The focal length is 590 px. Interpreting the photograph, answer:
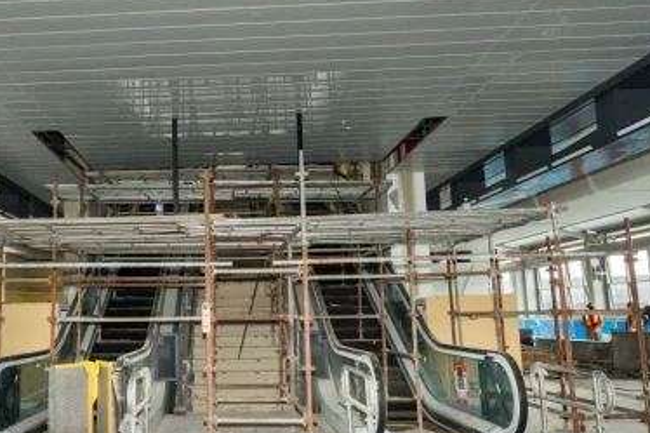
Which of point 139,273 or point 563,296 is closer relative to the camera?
point 563,296

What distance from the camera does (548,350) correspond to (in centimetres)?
2239

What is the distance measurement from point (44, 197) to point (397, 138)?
28.4 feet

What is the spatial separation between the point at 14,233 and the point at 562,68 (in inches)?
287

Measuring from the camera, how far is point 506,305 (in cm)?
1274

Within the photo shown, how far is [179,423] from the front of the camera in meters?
8.76

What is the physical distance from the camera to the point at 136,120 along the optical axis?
8.39 metres

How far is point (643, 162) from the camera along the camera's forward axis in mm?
9610

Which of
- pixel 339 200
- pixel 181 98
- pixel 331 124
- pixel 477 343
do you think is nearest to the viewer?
pixel 181 98

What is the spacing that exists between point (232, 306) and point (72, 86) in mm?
6378

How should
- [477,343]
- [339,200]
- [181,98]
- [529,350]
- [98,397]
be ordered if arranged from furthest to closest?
[529,350] > [339,200] > [477,343] > [181,98] > [98,397]

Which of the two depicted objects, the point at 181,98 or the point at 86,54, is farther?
the point at 181,98

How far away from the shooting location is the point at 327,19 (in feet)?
19.9

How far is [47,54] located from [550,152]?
8.10 m

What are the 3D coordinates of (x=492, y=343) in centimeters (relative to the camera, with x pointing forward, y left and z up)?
(1228, -302, -244)

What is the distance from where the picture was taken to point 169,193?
498 inches

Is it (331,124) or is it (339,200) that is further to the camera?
(339,200)

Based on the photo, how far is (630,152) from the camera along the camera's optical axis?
940 centimetres

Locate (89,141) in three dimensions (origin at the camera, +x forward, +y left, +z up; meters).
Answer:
(9.16, 3.91, 1.25)

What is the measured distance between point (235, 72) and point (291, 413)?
5.37m

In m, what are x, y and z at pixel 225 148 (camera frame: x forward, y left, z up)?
(10.25, 1.81, 1.19)

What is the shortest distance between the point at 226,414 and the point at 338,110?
16.4ft

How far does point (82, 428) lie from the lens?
5.58 meters
